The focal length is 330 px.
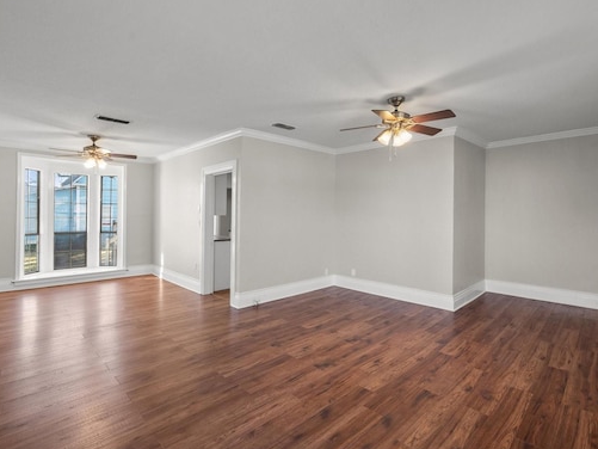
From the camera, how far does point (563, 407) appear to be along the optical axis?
2.39 meters

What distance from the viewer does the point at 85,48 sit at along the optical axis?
2.50 m

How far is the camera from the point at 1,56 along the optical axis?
264 cm

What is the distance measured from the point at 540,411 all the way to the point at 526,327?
1999mm

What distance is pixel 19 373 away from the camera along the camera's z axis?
290cm

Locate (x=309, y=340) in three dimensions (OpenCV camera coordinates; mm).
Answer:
(123, 1295, 3649)

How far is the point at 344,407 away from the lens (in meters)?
2.40

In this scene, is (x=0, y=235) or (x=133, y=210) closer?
(x=0, y=235)

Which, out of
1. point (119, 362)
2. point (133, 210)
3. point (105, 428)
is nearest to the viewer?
point (105, 428)

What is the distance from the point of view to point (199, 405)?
2.43m

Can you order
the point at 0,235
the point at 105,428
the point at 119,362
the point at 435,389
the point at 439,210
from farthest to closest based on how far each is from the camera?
1. the point at 0,235
2. the point at 439,210
3. the point at 119,362
4. the point at 435,389
5. the point at 105,428

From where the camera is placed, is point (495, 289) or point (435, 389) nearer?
point (435, 389)

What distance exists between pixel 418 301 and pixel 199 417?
12.4 feet

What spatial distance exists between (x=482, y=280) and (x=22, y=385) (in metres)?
6.27

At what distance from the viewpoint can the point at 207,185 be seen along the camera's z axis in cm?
568

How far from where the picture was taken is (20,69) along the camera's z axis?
2.88 metres

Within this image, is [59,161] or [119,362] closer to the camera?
[119,362]

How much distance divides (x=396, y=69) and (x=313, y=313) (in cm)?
324

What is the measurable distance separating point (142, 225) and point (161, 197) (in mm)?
875

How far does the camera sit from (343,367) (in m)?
3.03

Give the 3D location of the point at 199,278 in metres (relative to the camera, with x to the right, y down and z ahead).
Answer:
(-1.74, 0.96, 5.78)

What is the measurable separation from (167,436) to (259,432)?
58 cm

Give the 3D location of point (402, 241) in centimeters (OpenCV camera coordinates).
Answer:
(170, 28, 531)
